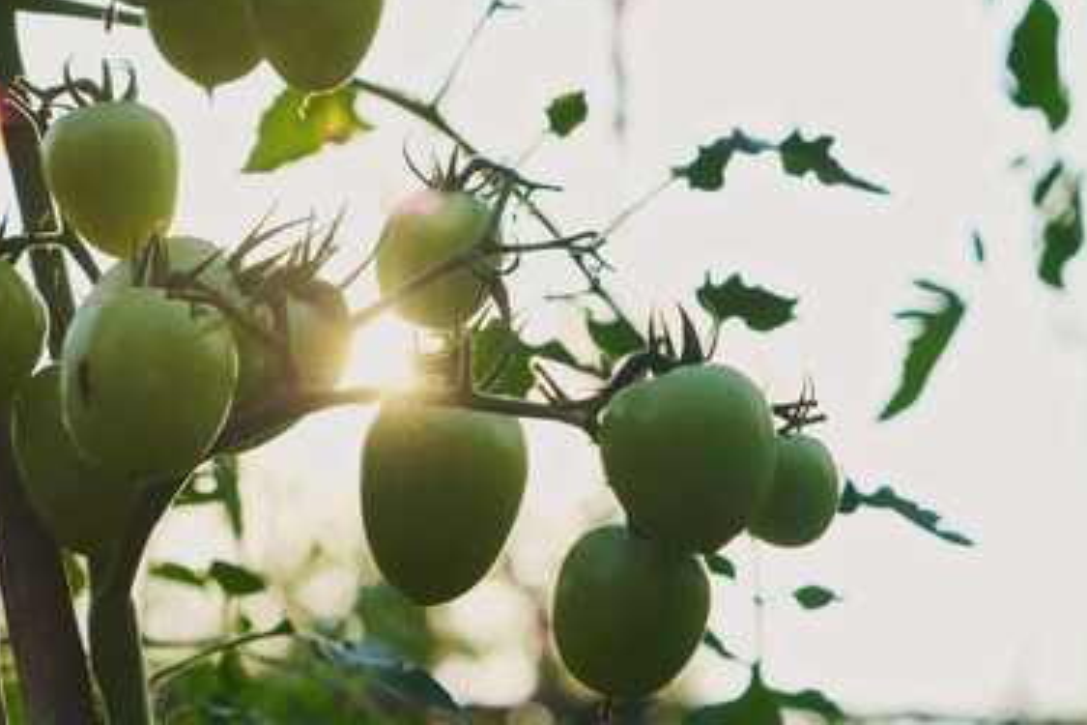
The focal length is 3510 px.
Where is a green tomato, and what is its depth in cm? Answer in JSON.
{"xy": [439, 494], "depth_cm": 87.7}
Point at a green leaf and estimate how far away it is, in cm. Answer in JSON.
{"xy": [926, 343], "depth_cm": 110.5}
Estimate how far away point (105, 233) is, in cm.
89.5
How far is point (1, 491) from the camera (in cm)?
89.4
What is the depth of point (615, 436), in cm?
86.1
